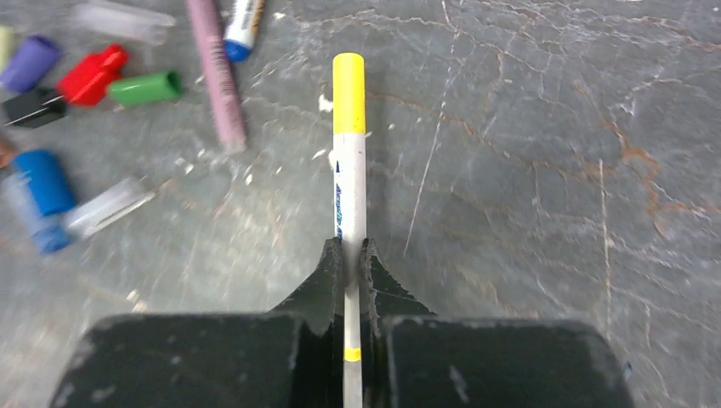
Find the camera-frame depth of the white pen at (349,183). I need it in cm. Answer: 14.2 centimetres.
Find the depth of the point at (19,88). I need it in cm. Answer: 18.1 centimetres.
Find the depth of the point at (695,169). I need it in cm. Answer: 15.2 centimetres.
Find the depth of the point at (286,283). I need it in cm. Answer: 17.9 centimetres.
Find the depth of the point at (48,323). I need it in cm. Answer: 19.8 centimetres.
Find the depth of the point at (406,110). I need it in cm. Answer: 16.4 centimetres.
